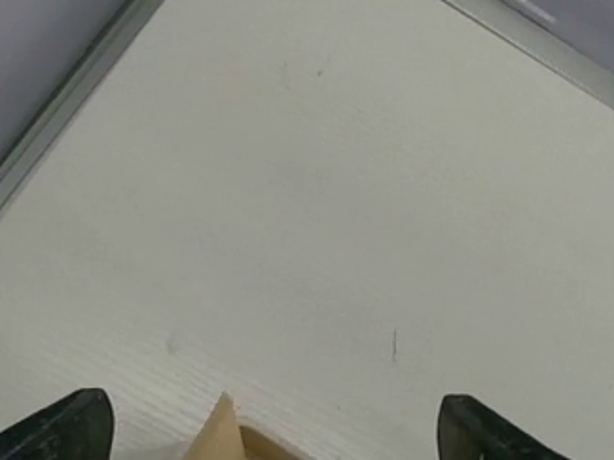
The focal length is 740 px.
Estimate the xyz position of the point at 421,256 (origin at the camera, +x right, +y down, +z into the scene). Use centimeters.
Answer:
(5.8, 1.4, 37.9)

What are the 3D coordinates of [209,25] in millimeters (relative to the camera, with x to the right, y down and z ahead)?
(-51, -105, 401)

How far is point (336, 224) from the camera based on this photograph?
376 mm

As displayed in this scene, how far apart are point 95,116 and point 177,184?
5.2 cm

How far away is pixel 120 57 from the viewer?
38.6 centimetres

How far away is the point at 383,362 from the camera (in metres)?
0.357

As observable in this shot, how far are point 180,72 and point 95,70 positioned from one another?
0.043 m

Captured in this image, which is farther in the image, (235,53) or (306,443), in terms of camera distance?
(235,53)

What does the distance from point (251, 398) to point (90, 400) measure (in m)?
0.204

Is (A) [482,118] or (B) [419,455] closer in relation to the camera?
(B) [419,455]

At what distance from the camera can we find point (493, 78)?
1.387 ft

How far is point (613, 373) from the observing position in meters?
0.377

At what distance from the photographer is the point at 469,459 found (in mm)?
124

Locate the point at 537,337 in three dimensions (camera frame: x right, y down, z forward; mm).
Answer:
(118, 55, 376)

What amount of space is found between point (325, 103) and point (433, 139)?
0.198 feet

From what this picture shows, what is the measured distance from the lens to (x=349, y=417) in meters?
0.344

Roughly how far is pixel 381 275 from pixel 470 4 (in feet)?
0.579

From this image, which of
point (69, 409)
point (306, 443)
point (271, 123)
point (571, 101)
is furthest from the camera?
point (571, 101)

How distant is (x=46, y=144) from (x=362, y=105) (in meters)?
0.162

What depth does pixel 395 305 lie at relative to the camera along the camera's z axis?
368mm

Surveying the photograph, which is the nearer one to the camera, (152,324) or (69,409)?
(69,409)

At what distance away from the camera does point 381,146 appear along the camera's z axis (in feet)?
1.299

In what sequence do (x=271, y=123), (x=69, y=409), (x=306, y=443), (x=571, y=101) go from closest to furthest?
(x=69, y=409) → (x=306, y=443) → (x=271, y=123) → (x=571, y=101)
